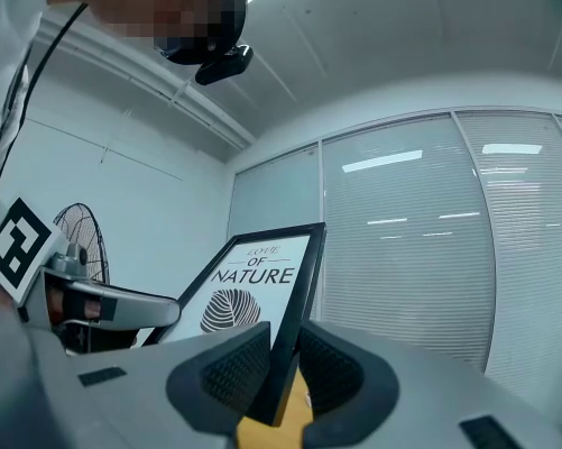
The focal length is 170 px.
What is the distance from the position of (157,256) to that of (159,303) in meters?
1.679

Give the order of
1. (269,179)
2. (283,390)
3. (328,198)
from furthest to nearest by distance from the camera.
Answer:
(269,179) → (328,198) → (283,390)

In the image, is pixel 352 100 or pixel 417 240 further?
pixel 352 100

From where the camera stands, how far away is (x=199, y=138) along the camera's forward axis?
197.0 centimetres

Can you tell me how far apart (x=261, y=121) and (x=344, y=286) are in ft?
7.073

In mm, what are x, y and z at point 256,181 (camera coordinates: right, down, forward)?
(-267, -469, 1806)

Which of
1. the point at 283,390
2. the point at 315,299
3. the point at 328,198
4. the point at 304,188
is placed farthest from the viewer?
the point at 304,188

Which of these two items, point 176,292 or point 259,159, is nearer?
point 176,292

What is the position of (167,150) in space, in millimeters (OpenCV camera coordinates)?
(-1252, -829, 1620)

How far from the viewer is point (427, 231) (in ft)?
2.701

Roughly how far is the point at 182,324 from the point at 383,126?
1632 millimetres

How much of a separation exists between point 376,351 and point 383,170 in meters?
1.311

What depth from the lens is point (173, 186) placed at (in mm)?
1644

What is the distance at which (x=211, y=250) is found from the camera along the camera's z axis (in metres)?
1.876

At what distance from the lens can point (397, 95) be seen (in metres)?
1.117

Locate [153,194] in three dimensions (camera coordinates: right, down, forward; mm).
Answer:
(-1270, -311, 1459)

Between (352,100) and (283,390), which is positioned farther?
(352,100)

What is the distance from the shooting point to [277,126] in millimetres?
1861

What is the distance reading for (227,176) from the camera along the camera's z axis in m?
2.150

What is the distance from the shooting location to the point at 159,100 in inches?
60.28

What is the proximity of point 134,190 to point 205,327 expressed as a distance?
5.983 ft

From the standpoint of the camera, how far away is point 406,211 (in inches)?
36.54

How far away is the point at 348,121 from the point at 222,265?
64.95 inches
